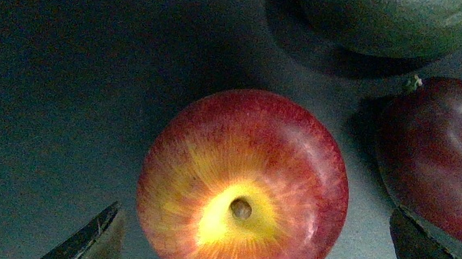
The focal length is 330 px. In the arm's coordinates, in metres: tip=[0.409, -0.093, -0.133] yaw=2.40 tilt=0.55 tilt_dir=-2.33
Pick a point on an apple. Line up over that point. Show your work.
Apple: at (243, 192)
Spot straight below the gripper: (255, 213)
Error right in the image ≈ -0.004 m
Error up in the image ≈ 0.007 m
Image right, in the arm's axes = (cos(yaw), sin(yaw)) = (cos(2.40), sin(2.40)) = (-0.737, 0.675)
Image up, in the arm's axes = (-sin(yaw), cos(yaw)) = (-0.675, -0.737)
Move = error right × image right + error up × image up = -0.004 × (-0.737, 0.675) + 0.007 × (-0.675, -0.737) = (-0.002, -0.008) m
Goal = tip + move = (0.409, -0.093) + (-0.002, -0.008) = (0.407, -0.101) m
Length of the move = √((-0.002)² + (-0.008)²) = 0.008 m
Lined up to begin with (within 0.02 m)? 0.008 < 0.02, so yes
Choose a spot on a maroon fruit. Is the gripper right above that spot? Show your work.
Maroon fruit: at (442, 164)
Spot straight below the gripper: (255, 213)
Error right in the image ≈ 0.074 m
Error up in the image ≈ 0.016 m
Image right, in the arm's axes = (cos(yaw), sin(yaw)) = (cos(2.40), sin(2.40)) = (-0.737, 0.675)
Image up, in the arm's axes = (-sin(yaw), cos(yaw)) = (-0.675, -0.737)
Move = error right × image right + error up × image up = 0.074 × (-0.737, 0.675) + 0.016 × (-0.675, -0.737) = (-0.065, 0.038) m
Goal = tip + move = (0.409, -0.093) + (-0.065, 0.038) = (0.344, -0.055) m
Length of the move = √((-0.065)² + 0.038²) = 0.075 m
Lined up (within 0.02 m)? 0.075 ≥ 0.02, so no
